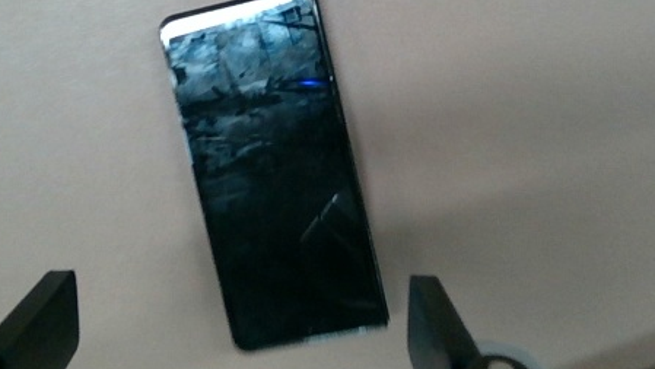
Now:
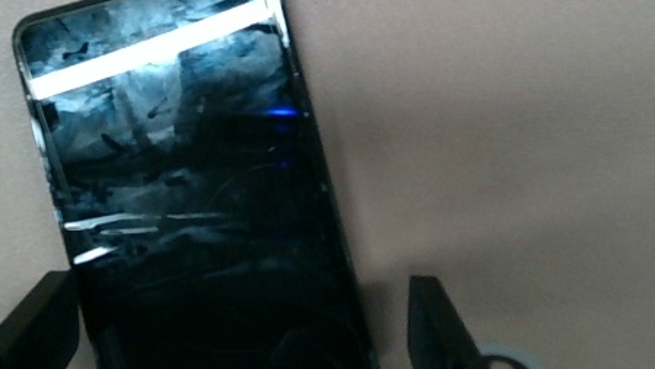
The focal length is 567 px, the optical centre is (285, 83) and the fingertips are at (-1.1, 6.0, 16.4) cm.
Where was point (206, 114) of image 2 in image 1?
[273, 77]
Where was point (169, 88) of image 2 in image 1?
[252, 60]
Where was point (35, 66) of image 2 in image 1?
[174, 45]
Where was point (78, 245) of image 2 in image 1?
[196, 151]
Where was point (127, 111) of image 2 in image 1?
[227, 73]
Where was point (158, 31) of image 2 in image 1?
[246, 27]
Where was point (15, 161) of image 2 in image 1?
[157, 103]
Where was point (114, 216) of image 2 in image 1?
[219, 136]
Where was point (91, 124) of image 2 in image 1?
[205, 80]
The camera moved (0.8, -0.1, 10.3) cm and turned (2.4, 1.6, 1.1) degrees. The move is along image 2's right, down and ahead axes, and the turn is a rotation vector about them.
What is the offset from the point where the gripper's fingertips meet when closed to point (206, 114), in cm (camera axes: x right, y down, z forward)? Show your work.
Match in image 1: (273, 77)
Lens distortion: small
Corrected for the turn = (273, 77) rotated by (-2.4, -1.6, -1.1) degrees = (257, 101)
Disparity in x = 257 - 206 = 51 px
Pixels from centre = 257 - 285 = -28 px
Depth = (focal length * move right - pixels from centre * move ahead) / disparity = (567 * 0.8 - (-28) * 10.3) / 51 = (453.6 - (-288.4)) / 51 = 742 / 51 = 14.5 cm
Right of the camera = (x - centre x) * depth / focal length = (206 - 285) * 14.5 / 567 = -2.0 cm
Down from the camera = (y - centre y) * depth / focal length = (114 - 83) * 14.5 / 567 = 0.8 cm
Offset = (right, down, depth) - fingertips = (-2.0, 0.8, 14.5) - (-1.1, 6.0, 16.4) = (-0.9, -5.2, -1.9) cm
If I closed now, would that point be between the fingertips? no
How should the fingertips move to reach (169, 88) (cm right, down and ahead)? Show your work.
Match in image 1: (252, 60)
Lens distortion: small
Corrected for the turn = (252, 60) rotated by (-2.4, -1.6, -1.1) degrees = (236, 85)
Disparity in x = 236 - 169 = 67 px
Pixels from centre = 236 - 285 = -49 px
Depth = (focal length * move right - pixels from centre * move ahead) / disparity = (567 * 0.8 - (-49) * 10.3) / 67 = (453.6 - (-504.7)) / 67 = 958.3 / 67 = 14.3 cm
Right of the camera = (x - centre x) * depth / focal length = (169 - 285) * 14.3 / 567 = -2.9 cm
Down from the camera = (y - centre y) * depth / focal length = (88 - 83) * 14.3 / 567 = 0.1 cm
Offset = (right, down, depth) - fingertips = (-2.9, 0.1, 14.3) - (-1.1, 6.0, 16.4) = (-1.8, -5.9, -2.1) cm
If I closed now, would that point be between the fingertips? no
